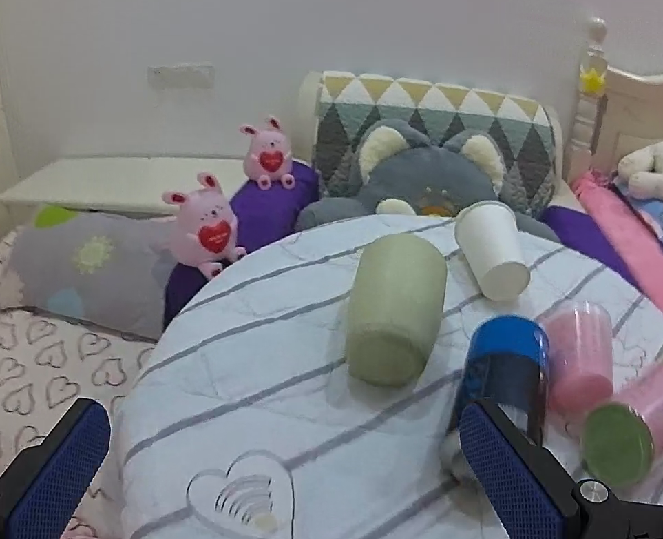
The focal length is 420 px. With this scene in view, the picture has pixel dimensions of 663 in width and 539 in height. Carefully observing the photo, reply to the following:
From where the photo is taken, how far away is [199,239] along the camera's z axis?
2.069 feet

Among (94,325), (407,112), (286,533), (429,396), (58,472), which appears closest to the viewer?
(58,472)

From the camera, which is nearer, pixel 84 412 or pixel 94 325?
pixel 84 412

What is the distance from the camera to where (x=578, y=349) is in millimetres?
274

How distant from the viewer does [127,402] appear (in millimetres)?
282

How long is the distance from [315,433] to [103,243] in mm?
914

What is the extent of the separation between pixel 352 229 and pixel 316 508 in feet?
1.108

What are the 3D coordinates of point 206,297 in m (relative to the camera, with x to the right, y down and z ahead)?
(-0.117, 0.026, 0.384)

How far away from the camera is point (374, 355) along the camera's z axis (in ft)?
0.944

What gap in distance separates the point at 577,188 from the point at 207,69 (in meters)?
1.213

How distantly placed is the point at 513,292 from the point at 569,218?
69.1cm

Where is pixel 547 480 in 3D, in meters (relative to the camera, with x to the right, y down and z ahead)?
(0.047, 0.044, 0.074)

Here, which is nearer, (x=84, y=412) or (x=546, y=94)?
(x=84, y=412)

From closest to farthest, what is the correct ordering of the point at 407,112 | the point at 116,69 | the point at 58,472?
the point at 58,472 < the point at 407,112 < the point at 116,69

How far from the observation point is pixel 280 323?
35.4 centimetres

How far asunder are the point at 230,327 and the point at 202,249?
12.75 inches

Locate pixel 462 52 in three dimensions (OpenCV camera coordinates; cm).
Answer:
(39.2, -62.2, 107.2)

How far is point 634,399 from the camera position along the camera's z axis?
215 mm

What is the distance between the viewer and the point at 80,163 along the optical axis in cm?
140.5

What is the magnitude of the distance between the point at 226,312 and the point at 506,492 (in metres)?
0.309

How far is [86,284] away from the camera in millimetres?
915

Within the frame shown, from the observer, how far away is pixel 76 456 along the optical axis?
0.264ft

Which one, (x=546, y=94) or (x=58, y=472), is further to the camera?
(x=546, y=94)
